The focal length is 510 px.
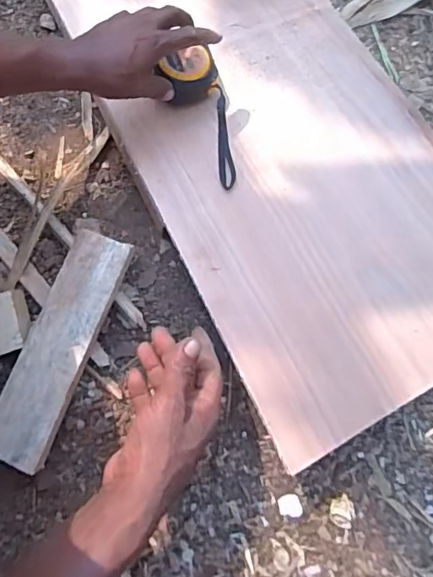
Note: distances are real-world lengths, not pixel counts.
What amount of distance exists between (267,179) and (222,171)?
5.1 cm

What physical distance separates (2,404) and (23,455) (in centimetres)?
4.7

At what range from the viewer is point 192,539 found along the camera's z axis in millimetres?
572

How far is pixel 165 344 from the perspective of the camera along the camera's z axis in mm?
497

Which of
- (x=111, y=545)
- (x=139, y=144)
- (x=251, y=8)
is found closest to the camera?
(x=111, y=545)

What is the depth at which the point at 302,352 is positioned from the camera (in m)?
0.525

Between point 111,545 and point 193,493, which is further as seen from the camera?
point 193,493

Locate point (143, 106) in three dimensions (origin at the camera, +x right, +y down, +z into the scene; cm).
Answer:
(-8.4, -21.1, 55.1)

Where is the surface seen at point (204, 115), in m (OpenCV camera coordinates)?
(-0.014, -0.202, 0.558)

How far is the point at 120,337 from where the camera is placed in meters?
0.570

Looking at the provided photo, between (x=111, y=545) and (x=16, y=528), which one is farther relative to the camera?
(x=16, y=528)

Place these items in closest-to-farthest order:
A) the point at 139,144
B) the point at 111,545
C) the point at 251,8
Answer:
1. the point at 111,545
2. the point at 139,144
3. the point at 251,8

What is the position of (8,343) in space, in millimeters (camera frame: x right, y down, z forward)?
(-204, 46, 511)

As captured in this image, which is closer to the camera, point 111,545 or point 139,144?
point 111,545

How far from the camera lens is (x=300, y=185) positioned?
56.5 cm

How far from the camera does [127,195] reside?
585 millimetres

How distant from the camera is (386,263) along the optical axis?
1.831 feet

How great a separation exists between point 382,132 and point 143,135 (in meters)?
0.280

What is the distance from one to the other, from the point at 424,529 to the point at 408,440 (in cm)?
7.5

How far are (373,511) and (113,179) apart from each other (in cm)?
42.8

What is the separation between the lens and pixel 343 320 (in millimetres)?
538

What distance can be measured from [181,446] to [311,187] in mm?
291

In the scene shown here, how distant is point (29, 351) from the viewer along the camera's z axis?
0.508 meters
